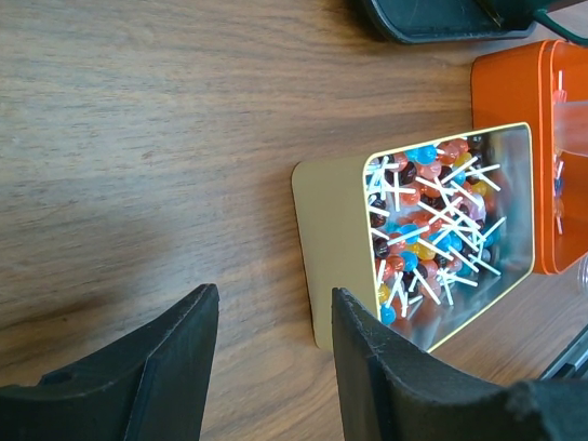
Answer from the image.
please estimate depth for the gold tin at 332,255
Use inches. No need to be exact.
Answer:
I'd say 8 in.
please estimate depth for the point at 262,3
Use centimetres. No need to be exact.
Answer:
That's 21 cm.
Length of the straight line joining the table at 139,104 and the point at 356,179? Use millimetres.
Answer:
Roughly 98 mm.
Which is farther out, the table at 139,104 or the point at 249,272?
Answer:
It's the point at 249,272.
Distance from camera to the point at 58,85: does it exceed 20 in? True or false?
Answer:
False
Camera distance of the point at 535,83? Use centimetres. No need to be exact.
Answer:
Maybe 31 cm.
